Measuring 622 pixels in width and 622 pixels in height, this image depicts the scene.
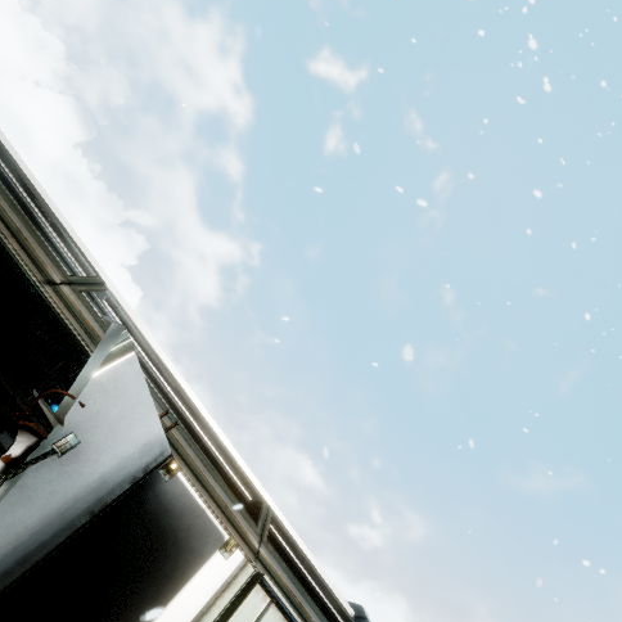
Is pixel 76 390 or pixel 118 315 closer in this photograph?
pixel 76 390

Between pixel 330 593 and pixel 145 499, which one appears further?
pixel 330 593

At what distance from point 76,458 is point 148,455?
0.67m

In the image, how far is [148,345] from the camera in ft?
17.8

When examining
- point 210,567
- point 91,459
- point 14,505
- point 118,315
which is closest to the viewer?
point 14,505

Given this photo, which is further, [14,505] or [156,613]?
[156,613]

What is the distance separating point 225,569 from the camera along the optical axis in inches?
159

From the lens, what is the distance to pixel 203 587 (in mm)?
3883

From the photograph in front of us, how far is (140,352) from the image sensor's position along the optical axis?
576 cm

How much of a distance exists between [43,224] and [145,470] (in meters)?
3.73

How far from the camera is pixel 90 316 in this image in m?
4.65

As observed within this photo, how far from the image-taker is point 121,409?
3.49 m

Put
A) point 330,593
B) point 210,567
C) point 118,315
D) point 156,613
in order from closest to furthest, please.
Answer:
point 156,613 → point 210,567 → point 330,593 → point 118,315

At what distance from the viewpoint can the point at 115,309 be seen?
7.05 m

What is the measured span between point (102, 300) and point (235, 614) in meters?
4.09

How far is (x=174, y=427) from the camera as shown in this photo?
4395mm

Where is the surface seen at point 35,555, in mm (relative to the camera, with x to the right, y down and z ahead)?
(-2075, 1869, 3232)

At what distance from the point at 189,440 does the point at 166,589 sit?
1.50 meters

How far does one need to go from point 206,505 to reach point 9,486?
1733mm

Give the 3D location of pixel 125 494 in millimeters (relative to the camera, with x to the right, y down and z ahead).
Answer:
(-1637, 1644, 3749)

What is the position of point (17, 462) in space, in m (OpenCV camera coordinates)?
(-2.17, 1.14, 3.22)

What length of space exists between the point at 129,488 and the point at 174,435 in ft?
2.90

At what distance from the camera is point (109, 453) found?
3.51 meters
